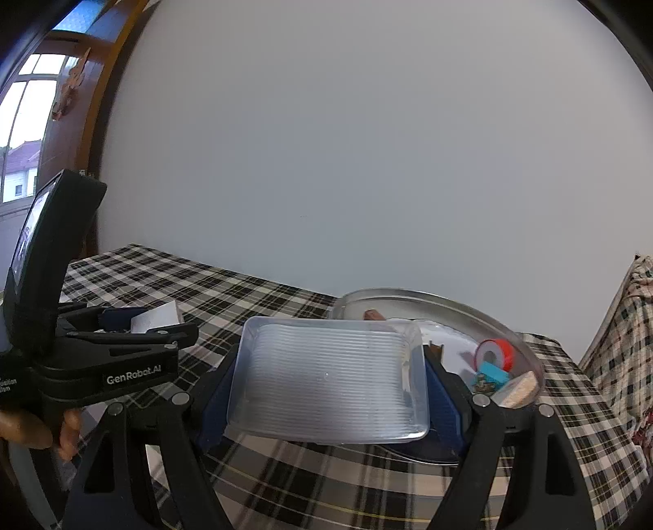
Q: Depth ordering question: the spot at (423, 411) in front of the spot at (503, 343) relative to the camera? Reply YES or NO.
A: YES.
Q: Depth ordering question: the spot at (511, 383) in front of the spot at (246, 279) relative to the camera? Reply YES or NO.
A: YES.
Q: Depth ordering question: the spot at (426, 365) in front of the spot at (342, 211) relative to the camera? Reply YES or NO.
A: YES.
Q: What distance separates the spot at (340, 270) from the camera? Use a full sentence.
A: The z-distance from the camera to the spot at (340, 270) is 47.0 cm.
